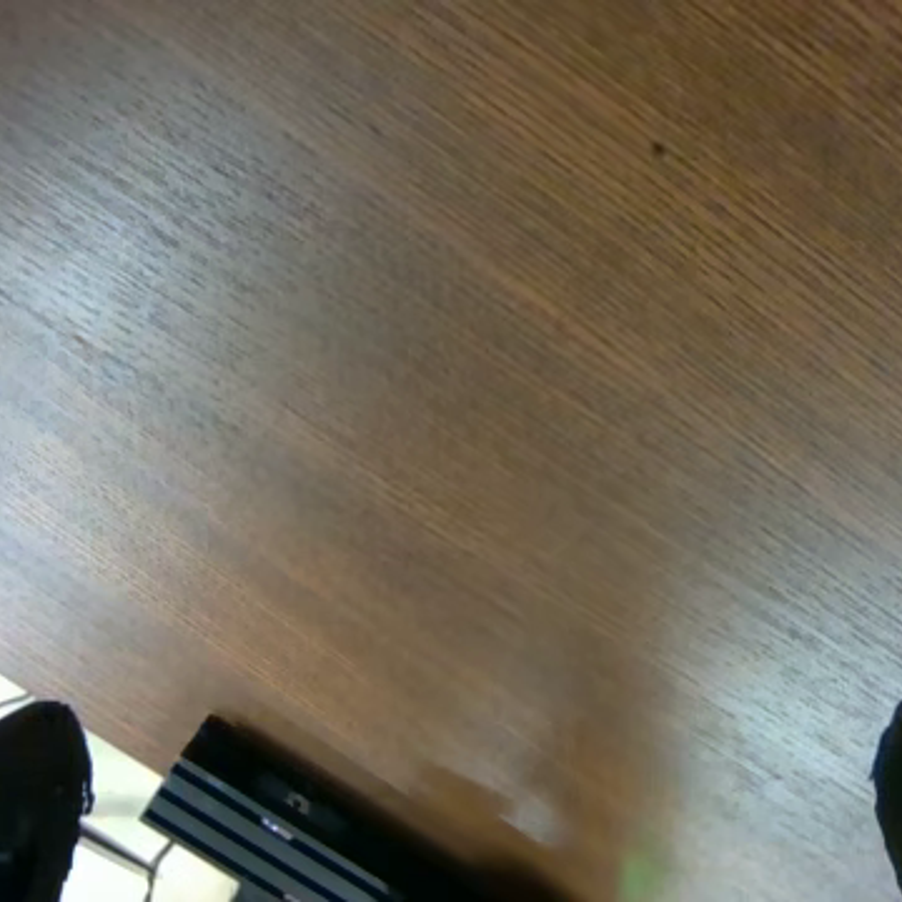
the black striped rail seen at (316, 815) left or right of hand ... left
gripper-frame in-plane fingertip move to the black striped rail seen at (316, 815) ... left: 0.068m, down: 0.192m
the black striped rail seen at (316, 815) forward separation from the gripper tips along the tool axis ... 0.150m
